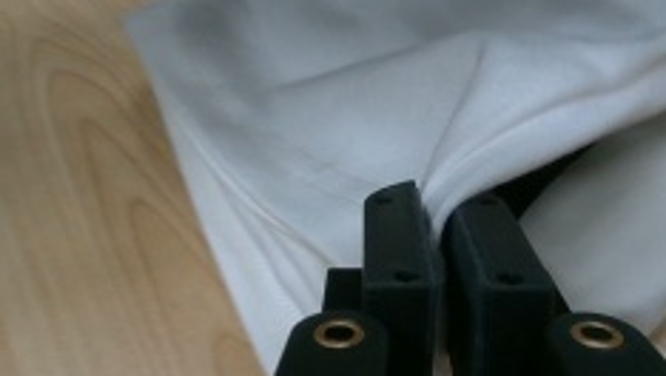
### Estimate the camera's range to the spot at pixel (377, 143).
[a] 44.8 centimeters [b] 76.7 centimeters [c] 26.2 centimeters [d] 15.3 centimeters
d

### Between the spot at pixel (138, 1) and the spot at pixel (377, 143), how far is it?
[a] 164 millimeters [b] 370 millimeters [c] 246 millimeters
a

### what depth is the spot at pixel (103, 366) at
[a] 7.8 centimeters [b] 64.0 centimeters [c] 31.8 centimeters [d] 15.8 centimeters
d

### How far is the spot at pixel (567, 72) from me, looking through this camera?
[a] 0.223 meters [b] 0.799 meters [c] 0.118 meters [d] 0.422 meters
c

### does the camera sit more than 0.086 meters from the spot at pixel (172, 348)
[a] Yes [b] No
a

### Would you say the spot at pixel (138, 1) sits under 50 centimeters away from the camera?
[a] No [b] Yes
b

